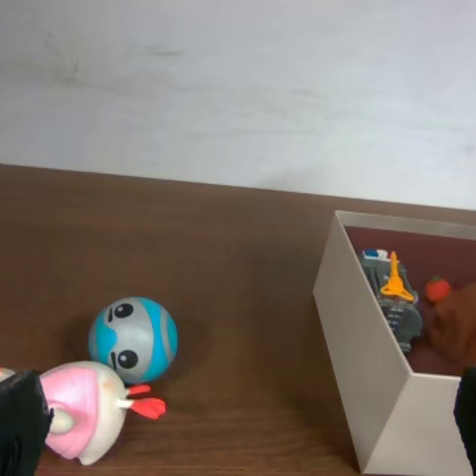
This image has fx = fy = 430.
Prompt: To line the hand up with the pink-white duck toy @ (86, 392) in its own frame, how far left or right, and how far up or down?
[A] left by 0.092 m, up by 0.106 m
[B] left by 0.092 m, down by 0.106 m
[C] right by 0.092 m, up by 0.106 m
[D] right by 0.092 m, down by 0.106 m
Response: [B] left by 0.092 m, down by 0.106 m

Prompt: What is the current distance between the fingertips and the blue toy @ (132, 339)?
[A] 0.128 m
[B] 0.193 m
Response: [B] 0.193 m

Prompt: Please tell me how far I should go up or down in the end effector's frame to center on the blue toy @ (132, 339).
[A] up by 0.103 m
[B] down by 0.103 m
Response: [B] down by 0.103 m

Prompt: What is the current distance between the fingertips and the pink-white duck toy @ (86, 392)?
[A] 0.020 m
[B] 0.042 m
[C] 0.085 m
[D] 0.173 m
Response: [D] 0.173 m

